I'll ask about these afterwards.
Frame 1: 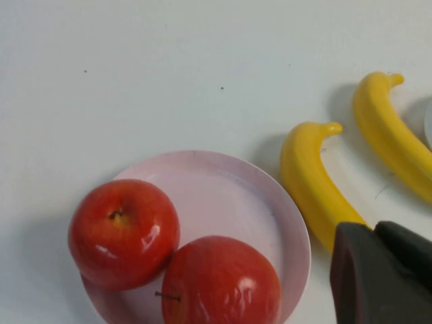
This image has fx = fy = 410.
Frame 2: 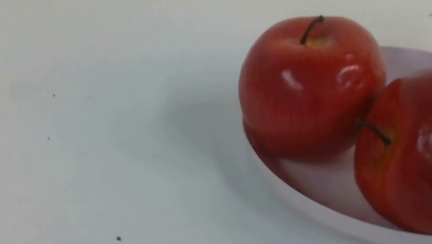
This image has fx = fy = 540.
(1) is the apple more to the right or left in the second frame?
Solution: right
